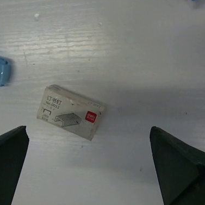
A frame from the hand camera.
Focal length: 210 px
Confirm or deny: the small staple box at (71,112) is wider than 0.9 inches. yes
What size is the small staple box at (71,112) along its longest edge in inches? 2.1 inches
